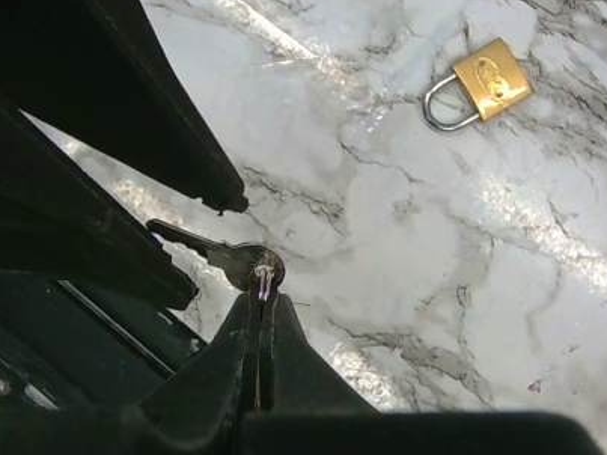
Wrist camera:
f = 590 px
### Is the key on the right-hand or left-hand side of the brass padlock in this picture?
left

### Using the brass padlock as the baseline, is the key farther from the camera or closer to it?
closer

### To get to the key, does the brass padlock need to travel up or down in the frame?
down

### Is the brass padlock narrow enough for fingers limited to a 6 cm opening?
yes

